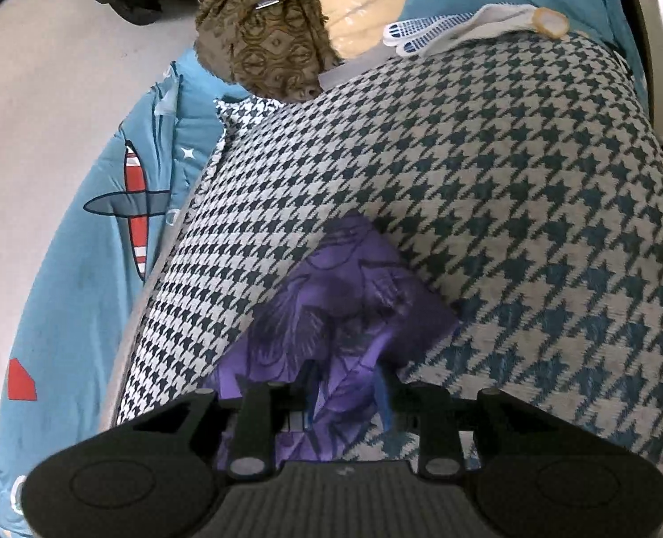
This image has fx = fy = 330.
[request] how far away is the spot at 467,73 from the camera in this shot
(in centimeters) Return JSON.
[reply] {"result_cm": 25.2}
[request] how far away is the dotted work glove at 430,33 from the camera in this shot
(in centimeters) Return JSON.
[reply] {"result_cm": 28.8}
[request] how far away is the spot at 596,193 from the camera in this shot
(in centimeters) Return JSON.
[reply] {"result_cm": 14.3}
[request] how far away is the spot at 111,139 from the camera in this shot
(in centimeters) Return JSON.
[reply] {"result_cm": 41.6}
[request] how far away is the spot at 519,206 from the camera in this shot
(in centimeters) Return JSON.
[reply] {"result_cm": 17.0}
[request] how far away is the spot at 544,345 from the camera in this shot
(in centimeters) Return JSON.
[reply] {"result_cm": 13.1}
[request] Where along the depth axis is the spot at 254,80, counting from the camera? (in centimeters) Return JSON.
[reply] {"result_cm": 36.3}
